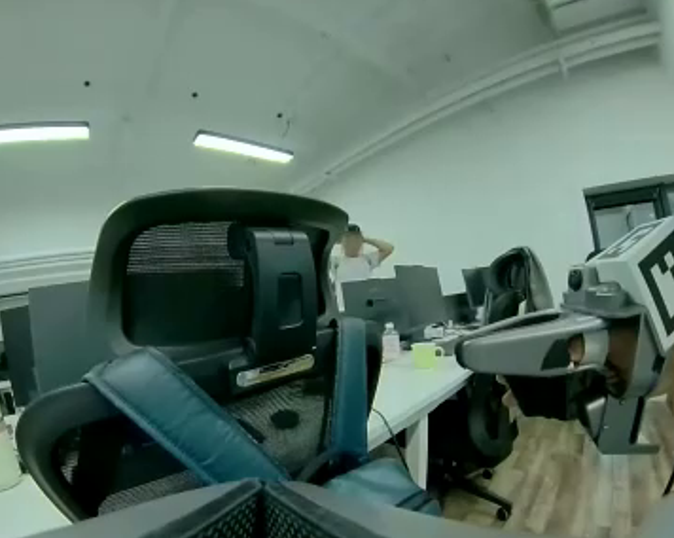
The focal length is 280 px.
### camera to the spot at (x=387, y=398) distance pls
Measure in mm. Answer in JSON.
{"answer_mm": 752}

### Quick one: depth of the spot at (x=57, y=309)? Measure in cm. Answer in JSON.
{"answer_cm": 44.2}

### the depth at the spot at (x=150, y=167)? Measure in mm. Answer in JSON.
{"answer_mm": 3005}

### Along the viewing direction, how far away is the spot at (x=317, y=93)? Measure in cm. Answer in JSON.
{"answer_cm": 296.8}

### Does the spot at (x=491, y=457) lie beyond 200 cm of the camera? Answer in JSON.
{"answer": false}

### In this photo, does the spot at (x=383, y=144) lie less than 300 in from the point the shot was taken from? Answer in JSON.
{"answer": true}

